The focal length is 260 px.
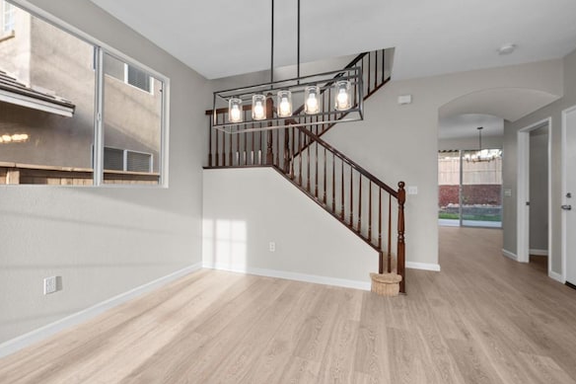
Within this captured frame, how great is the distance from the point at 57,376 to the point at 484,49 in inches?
195

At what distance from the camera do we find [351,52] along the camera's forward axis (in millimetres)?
3238

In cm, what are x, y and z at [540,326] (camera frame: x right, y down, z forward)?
(218, 116, 233)

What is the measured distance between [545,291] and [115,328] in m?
4.54

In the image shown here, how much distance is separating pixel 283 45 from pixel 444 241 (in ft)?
18.0

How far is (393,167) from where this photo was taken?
13.3ft

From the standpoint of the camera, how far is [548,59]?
3.38 metres

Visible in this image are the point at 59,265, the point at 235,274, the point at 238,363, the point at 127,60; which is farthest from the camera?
the point at 235,274

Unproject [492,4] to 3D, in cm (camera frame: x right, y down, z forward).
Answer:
(182, -168, 233)

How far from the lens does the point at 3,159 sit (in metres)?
1.86

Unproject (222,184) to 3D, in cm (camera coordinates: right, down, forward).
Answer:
(-98, -12, 386)

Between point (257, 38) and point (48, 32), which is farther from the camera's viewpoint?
point (257, 38)

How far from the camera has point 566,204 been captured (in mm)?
3326

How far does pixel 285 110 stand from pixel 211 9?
1.50 m

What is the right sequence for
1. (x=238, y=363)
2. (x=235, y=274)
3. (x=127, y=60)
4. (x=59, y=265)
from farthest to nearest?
(x=235, y=274), (x=127, y=60), (x=59, y=265), (x=238, y=363)

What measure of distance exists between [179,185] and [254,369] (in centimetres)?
248

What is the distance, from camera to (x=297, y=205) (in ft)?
11.4

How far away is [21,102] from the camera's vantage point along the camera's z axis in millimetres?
1983

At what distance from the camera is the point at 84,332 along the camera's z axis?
7.10 ft

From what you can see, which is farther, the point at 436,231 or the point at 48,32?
the point at 436,231

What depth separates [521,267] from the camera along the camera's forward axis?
4.06 meters

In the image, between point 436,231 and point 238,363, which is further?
point 436,231

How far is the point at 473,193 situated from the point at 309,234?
25.4 feet
